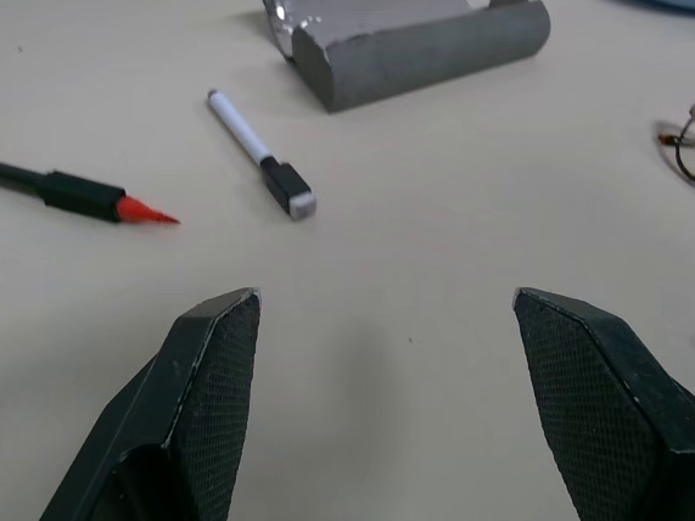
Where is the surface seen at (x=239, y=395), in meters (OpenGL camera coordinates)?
(-0.019, -0.024, -0.085)

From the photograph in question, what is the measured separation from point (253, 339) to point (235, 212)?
12.2cm

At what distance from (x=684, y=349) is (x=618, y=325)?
0.133 metres

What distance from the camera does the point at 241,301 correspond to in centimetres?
9.2

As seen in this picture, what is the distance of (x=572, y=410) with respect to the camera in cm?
7.8

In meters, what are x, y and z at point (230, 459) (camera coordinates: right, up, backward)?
(-0.019, -0.032, -0.077)

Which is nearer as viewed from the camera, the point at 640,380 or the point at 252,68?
the point at 640,380

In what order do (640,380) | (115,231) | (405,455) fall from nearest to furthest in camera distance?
(640,380)
(405,455)
(115,231)

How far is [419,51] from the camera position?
26.5 centimetres

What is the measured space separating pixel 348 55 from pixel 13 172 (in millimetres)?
169

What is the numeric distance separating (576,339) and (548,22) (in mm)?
283

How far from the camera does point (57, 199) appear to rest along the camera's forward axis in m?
0.209

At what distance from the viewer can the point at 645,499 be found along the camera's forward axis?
0.060m

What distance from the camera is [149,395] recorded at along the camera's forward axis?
0.063 metres

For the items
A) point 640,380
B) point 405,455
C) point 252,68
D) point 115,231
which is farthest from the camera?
point 252,68

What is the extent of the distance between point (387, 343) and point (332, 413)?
0.035 m

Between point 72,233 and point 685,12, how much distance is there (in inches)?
17.01

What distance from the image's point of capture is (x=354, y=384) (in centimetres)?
15.7

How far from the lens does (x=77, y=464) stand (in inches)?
2.29

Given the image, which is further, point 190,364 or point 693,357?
point 693,357

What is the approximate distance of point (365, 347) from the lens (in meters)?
0.169

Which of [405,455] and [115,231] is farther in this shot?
[115,231]

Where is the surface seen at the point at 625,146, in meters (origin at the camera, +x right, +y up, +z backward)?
(0.146, 0.060, -0.252)
